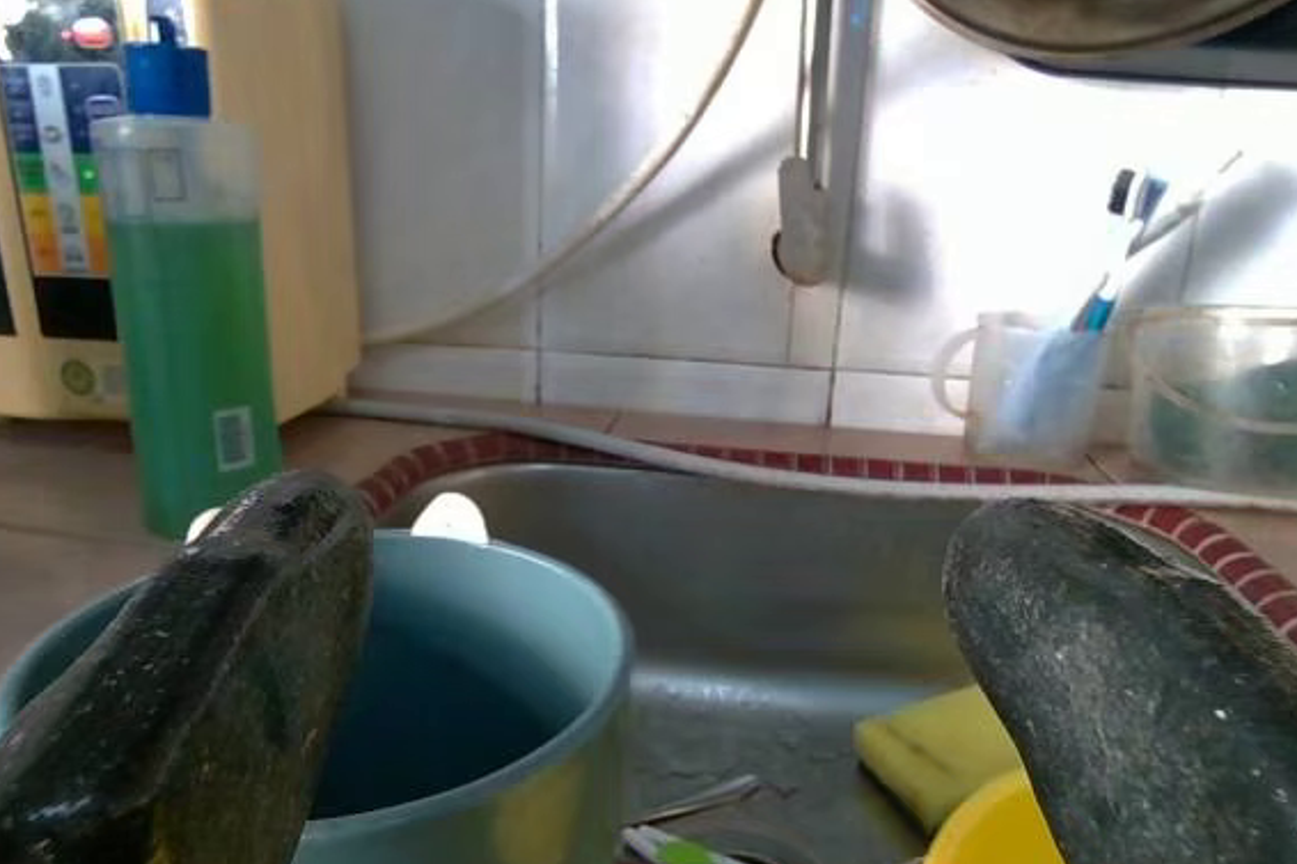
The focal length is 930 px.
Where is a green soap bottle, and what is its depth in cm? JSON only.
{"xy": [177, 173], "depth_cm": 35.6}
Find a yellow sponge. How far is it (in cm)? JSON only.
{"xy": [938, 750], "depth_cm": 48.0}
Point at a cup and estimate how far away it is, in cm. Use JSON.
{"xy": [452, 860], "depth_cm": 10.8}
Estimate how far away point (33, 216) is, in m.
0.454
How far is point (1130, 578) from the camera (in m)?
0.077
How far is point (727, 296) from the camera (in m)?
0.581
